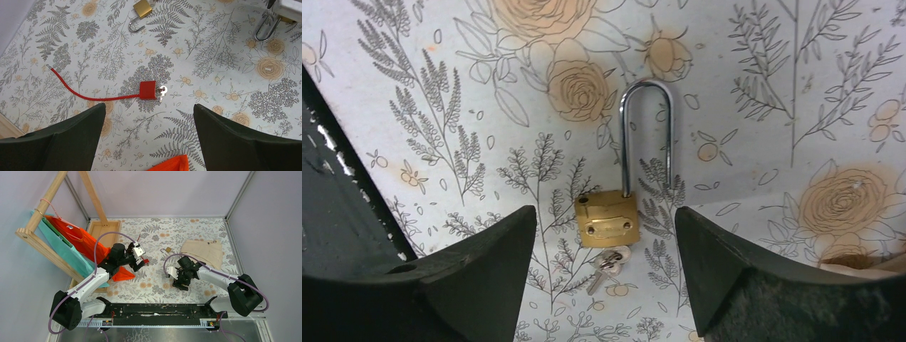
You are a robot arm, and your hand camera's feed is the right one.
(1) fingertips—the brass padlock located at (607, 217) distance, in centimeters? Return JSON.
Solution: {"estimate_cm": 0.4}
